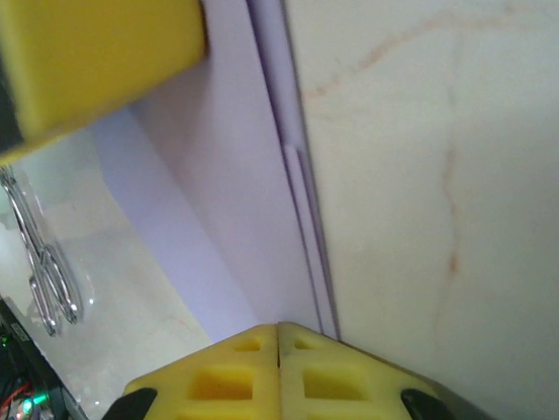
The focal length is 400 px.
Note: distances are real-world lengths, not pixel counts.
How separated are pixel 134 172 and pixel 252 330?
0.07 meters

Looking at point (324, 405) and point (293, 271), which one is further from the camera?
point (293, 271)

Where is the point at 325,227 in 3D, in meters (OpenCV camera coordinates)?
(0.009, 0.003, 0.077)

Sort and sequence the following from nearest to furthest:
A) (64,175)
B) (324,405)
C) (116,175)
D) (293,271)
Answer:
(324,405), (293,271), (116,175), (64,175)

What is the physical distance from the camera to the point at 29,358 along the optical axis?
0.36m

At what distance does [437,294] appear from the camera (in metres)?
0.06

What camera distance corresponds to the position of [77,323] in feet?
0.74

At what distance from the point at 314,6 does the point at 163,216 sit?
0.260 feet

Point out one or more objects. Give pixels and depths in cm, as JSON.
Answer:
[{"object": "paper", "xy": [225, 183], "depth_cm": 9.5}]

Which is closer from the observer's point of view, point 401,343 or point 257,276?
point 401,343

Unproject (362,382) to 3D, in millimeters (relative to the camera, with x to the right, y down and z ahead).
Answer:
(15, 30, 71)

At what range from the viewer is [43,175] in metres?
0.21

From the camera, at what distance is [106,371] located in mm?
214

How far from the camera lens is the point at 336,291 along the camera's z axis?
8.0cm

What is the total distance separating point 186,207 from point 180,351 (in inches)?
2.30

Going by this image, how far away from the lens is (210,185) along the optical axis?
100 millimetres

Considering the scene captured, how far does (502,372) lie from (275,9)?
7.1 cm

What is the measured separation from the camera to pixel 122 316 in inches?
6.83
